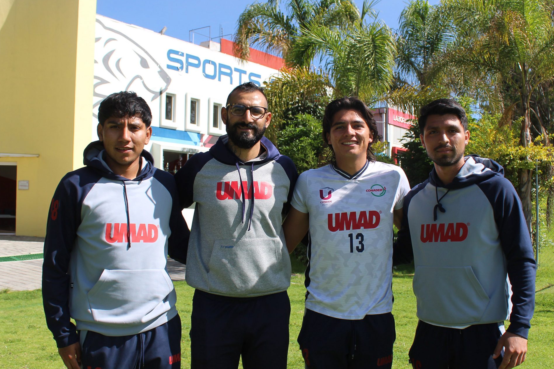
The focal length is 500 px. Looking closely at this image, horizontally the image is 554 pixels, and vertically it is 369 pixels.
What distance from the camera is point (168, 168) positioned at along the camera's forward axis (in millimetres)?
20549

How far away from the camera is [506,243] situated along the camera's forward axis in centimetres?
247

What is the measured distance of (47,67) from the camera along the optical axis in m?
17.7

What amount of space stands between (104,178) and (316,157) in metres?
7.78

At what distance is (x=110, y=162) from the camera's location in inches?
106

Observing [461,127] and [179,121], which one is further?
[179,121]

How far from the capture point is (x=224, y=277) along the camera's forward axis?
2.61 meters

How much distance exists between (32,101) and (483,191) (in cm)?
1836

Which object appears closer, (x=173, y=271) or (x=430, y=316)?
(x=430, y=316)

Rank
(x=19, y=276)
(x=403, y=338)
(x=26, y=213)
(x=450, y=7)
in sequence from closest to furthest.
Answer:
1. (x=403, y=338)
2. (x=19, y=276)
3. (x=450, y=7)
4. (x=26, y=213)

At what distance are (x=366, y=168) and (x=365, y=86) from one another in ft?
26.9

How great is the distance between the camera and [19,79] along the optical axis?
18.1m

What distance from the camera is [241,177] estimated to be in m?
2.78

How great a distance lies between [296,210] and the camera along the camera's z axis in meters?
2.83

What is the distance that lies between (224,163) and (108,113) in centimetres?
66

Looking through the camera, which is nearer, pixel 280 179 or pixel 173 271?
pixel 280 179

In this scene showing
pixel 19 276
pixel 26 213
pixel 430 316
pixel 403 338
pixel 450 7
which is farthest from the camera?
pixel 26 213

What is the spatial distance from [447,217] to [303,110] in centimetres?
908

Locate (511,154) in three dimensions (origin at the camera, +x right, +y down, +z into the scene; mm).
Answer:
(4735, -616, 10011)

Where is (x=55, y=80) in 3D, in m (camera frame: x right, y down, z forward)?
(-7.47, -3.50, 17.46)

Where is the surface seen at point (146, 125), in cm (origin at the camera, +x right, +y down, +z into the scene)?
(-70, -32, 277)

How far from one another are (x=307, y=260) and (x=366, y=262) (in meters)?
0.39

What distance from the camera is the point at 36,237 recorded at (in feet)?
58.6
